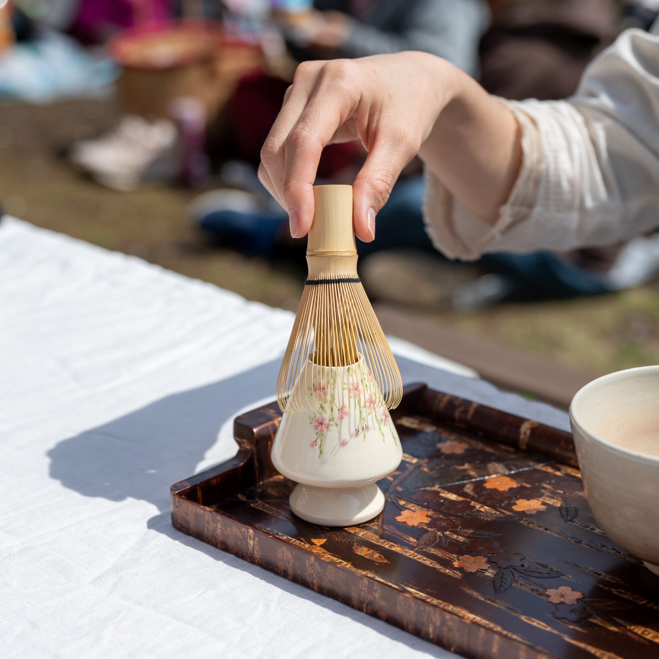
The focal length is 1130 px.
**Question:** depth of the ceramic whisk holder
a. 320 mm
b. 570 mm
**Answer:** b.

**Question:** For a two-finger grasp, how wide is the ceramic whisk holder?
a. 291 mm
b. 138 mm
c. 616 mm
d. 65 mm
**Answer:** d.

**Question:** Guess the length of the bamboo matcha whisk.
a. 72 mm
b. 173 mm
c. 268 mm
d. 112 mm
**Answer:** d.

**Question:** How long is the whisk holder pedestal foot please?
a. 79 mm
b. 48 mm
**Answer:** b.

